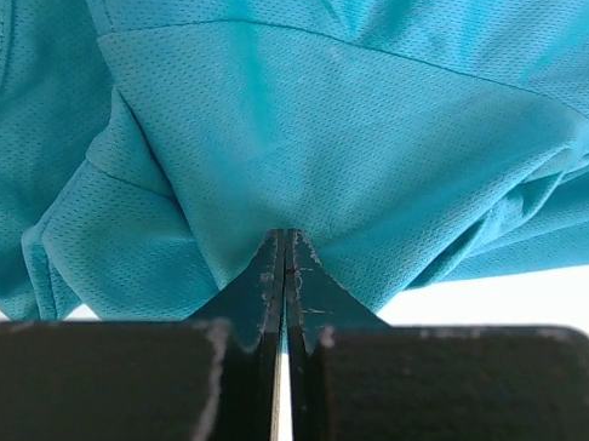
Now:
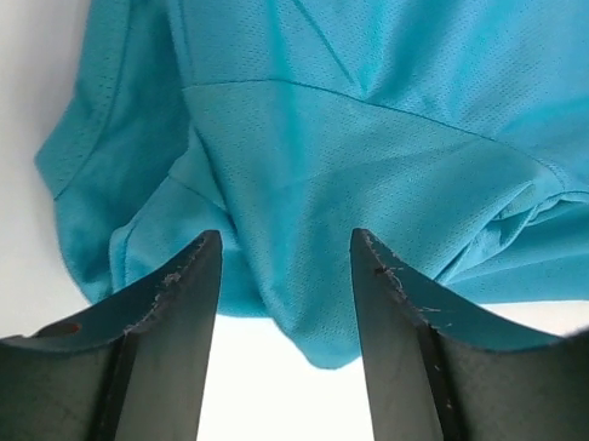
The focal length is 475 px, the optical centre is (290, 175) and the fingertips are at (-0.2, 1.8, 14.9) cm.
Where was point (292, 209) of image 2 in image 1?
[261, 187]
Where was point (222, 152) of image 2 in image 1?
[159, 122]
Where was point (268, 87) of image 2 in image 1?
[218, 31]
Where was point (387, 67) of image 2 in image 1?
out of view
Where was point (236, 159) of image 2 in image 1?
[179, 130]
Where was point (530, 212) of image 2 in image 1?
[560, 174]
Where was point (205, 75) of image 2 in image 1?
[126, 18]
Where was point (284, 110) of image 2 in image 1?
[243, 61]
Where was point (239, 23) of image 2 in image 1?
out of view
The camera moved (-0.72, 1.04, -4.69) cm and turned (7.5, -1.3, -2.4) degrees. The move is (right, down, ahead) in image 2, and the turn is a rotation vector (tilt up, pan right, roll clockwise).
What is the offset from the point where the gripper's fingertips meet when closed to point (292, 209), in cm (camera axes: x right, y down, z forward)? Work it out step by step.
Same point in image 1: (261, 187)
Lens distortion: small
With the camera's turn undone = (261, 187) rotated by (-7.5, 1.3, 2.4) degrees = (270, 249)
Shift in y = 249 - 209 = 40 px
Pixels from centre = 249 - 175 = 74 px
Depth = (focal length × move down - pixels from centre × move ahead) / shift = (475 × 1.04 - 74 × (-4.69)) / 40 = (494 - (-347.06)) / 40 = 841.06 / 40 = 21.0 cm
Right of the camera = (x - centre x) × depth / focal length = (292 - 290) × 21.0 / 475 = 0.1 cm
Down from the camera = (y - centre y) × depth / focal length = (209 - 175) × 21.0 / 475 = 1.5 cm
Offset = (right, down, depth) - fingertips = (0.1, 1.5, 21.0) - (-0.2, 1.8, 14.9) = (0.3, -0.3, 6.1) cm
Between the fingers? no
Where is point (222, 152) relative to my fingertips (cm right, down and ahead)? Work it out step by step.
Same point in image 1: (159, 122)
Lens distortion: small
With the camera's turn undone = (159, 122) rotated by (-7.5, 1.3, 2.4) degrees = (172, 179)
Shift in x = 172 - 222 = -50 px
Pixels from centre = 172 - 290 = -118 px
Depth = (focal length × move right - pixels from centre × move ahead) / shift = (475 × (-0.72) - (-118) × (-4.69)) / (-50) = (-342 - 553.42) / (-50) = -895.42 / (-50) = 17.9 cm
Right of the camera = (x - centre x) × depth / focal length = (222 - 290) × 17.9 / 475 = -2.6 cm
Down from the camera = (y - centre y) × depth / focal length = (152 - 175) × 17.9 / 475 = -0.9 cm
Offset = (right, down, depth) - fingertips = (-2.6, -0.9, 17.9) - (-0.2, 1.8, 14.9) = (-2.4, -2.7, 3.0) cm
Between the fingers? no
